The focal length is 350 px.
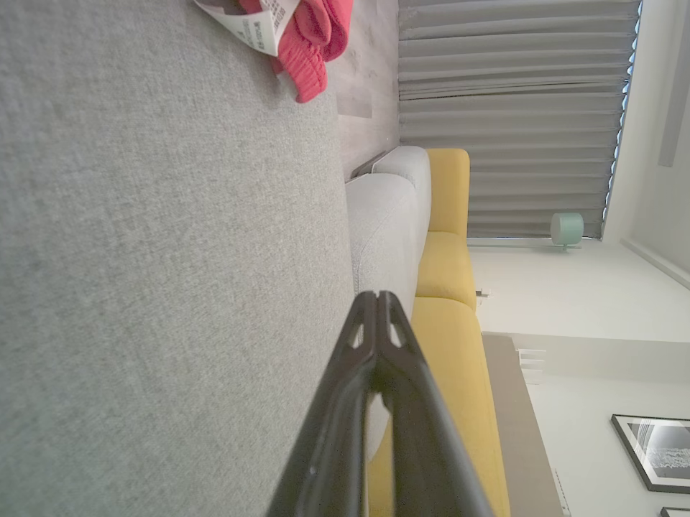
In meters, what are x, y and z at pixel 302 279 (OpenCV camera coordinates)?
(-0.032, 0.017, 0.273)

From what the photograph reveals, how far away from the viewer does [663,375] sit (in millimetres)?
1759

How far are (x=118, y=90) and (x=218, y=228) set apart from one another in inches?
2.71

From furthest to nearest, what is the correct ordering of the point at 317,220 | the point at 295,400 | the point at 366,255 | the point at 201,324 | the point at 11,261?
the point at 366,255, the point at 317,220, the point at 295,400, the point at 201,324, the point at 11,261

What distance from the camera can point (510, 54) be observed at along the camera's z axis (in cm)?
300.7

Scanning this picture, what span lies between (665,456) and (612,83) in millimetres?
2989

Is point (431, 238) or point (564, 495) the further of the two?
point (431, 238)

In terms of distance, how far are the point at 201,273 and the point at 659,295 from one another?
2.998 metres

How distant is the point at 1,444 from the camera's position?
0.098 metres

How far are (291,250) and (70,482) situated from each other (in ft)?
0.554

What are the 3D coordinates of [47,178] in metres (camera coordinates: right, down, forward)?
(-0.088, -0.024, 0.109)

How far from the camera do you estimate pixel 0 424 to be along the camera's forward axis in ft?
0.320

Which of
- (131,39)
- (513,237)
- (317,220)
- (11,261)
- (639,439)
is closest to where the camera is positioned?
(11,261)

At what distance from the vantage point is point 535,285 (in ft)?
8.106

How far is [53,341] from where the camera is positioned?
11.1 centimetres

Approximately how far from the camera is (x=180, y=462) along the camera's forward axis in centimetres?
15.6

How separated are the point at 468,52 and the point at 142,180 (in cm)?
366.2

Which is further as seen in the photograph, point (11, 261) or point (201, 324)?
point (201, 324)

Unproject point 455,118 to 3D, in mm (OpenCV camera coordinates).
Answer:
(1045, -1330, 3297)

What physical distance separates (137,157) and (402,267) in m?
0.915

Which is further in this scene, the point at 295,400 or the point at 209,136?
the point at 295,400

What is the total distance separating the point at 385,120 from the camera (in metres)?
2.668

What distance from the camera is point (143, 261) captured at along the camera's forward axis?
13.9cm
